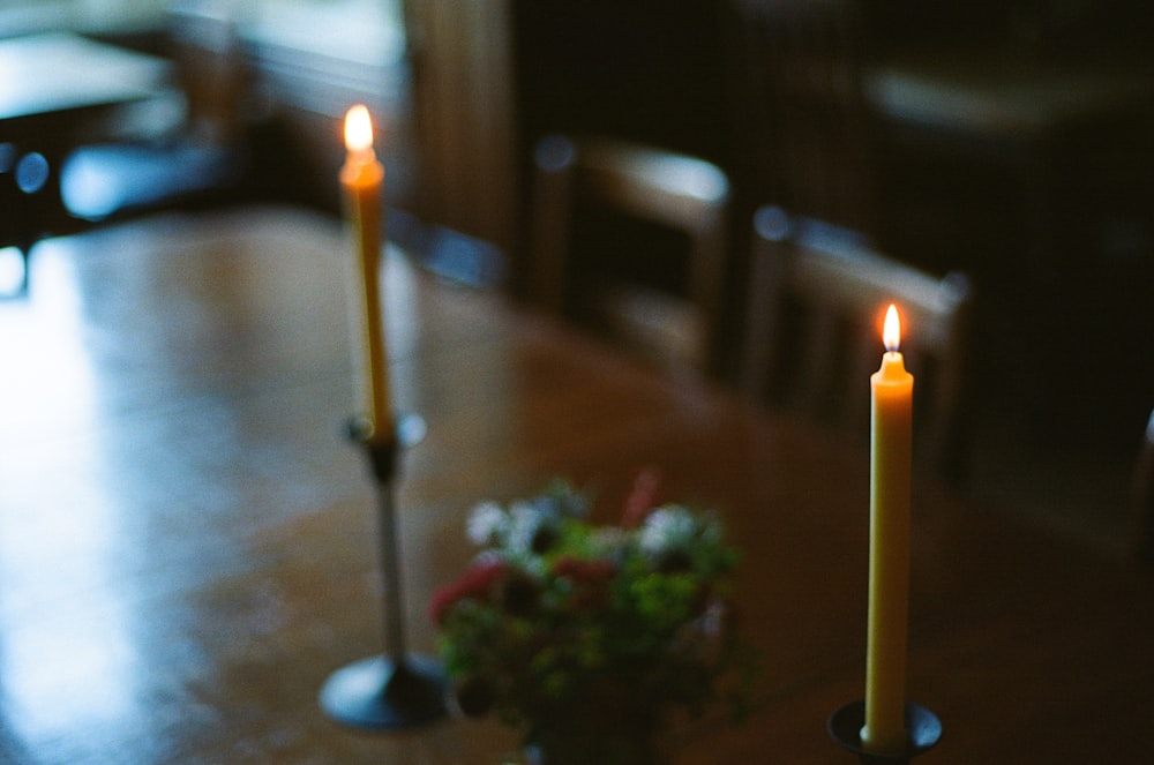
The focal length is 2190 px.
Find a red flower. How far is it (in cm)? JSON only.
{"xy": [466, 587], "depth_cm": 126.0}
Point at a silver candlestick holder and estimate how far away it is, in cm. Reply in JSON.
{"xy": [394, 668], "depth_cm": 151.5}
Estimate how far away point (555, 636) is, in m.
1.24
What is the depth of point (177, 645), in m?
1.60
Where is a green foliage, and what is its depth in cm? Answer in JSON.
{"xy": [589, 619], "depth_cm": 123.8}
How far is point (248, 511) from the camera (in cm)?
182.7
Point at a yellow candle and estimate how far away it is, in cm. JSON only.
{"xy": [890, 548], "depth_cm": 107.0}
